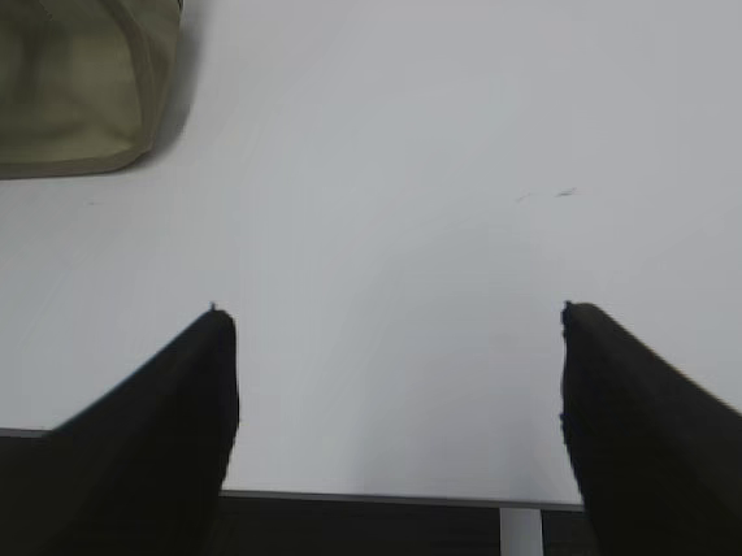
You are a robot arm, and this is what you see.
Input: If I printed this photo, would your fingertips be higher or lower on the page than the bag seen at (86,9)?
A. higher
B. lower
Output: B.
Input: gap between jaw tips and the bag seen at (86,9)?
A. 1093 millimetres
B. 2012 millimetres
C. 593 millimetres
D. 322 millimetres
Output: D.
